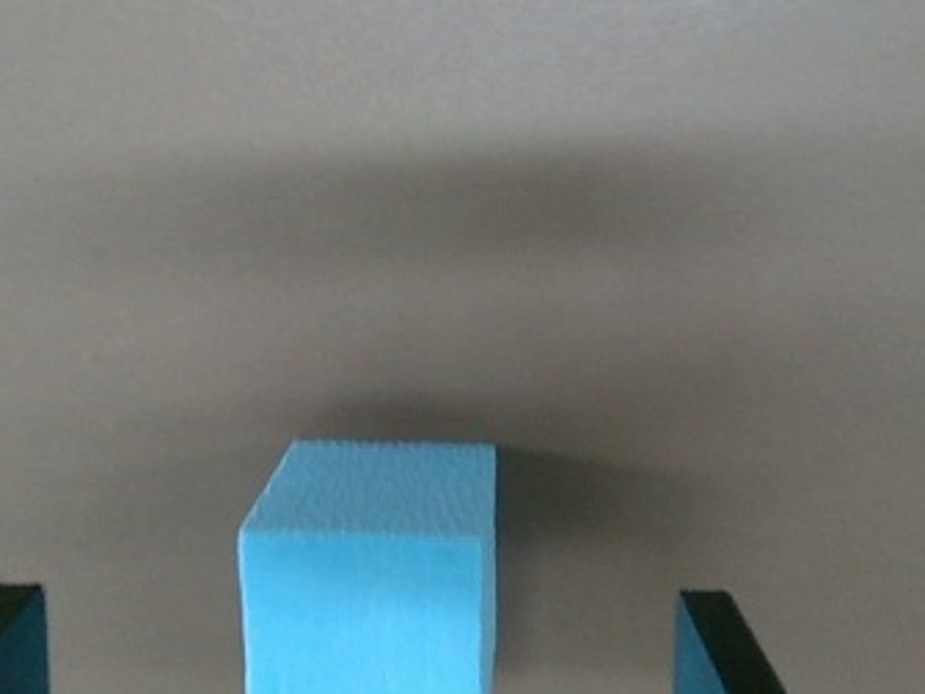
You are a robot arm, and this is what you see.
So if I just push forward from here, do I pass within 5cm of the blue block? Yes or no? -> Yes.
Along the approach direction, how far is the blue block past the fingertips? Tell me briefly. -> Around 8.0cm forward.
